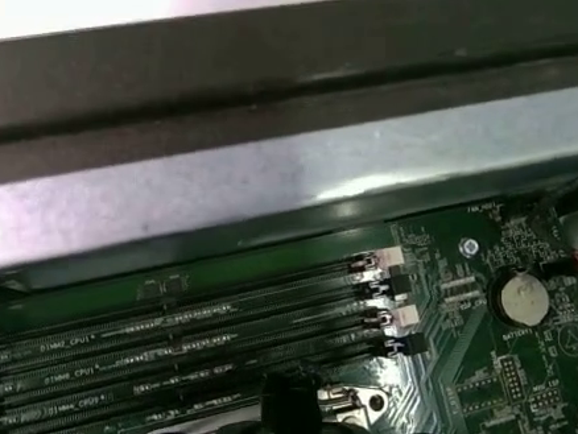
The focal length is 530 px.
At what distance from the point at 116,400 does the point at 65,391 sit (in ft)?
0.057

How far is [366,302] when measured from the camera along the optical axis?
19.6cm

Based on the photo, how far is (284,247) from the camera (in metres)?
0.196

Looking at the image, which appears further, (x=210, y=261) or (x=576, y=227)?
(x=576, y=227)

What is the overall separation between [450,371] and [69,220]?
18.9 centimetres

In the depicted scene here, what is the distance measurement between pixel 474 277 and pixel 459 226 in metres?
0.021

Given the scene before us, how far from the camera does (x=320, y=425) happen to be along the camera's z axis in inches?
4.65

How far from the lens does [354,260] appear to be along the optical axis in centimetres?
19.8

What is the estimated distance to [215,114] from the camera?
45 millimetres

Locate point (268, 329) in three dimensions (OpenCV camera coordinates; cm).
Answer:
(-0.7, 4.0, 19.0)

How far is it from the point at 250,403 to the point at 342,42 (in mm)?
160

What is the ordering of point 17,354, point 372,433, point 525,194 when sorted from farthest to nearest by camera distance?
point 525,194, point 372,433, point 17,354

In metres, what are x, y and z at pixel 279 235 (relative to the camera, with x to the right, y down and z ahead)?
(-0.004, 0.006, 0.187)

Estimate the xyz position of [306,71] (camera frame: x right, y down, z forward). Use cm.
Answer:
(0.2, -1.3, 4.6)

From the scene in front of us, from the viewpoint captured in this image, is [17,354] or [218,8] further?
[218,8]

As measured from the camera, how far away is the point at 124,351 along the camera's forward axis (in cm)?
17.9

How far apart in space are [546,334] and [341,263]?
0.089m

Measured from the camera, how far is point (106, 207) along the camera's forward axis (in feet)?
0.137

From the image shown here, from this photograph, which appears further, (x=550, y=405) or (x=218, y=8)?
(x=218, y=8)

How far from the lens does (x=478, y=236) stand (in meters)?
0.215

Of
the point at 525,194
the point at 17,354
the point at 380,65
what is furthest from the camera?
the point at 525,194

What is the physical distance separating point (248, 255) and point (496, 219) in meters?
0.103

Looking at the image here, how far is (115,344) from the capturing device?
0.179 meters
